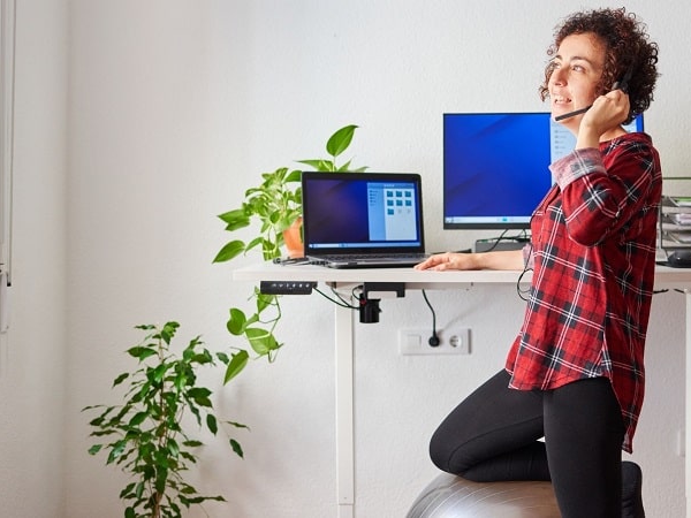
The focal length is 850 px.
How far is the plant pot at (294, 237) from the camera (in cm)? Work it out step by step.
Endpoints: (297, 218), (299, 258)
Actual size ≈ 11.2 cm
Apparent size = √((299 - 297)² + (258 - 218)²) = 40 px
Distance = focal length · actual size / apparent size = 850 · 11.2 / 40 = 238.0 cm
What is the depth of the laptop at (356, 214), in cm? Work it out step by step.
Endpoints: (301, 219), (423, 219)
Actual size ≈ 33.6 cm
Apparent size = 423 - 301 = 122 px
Distance = focal length · actual size / apparent size = 850 · 33.6 / 122 = 234.1 cm
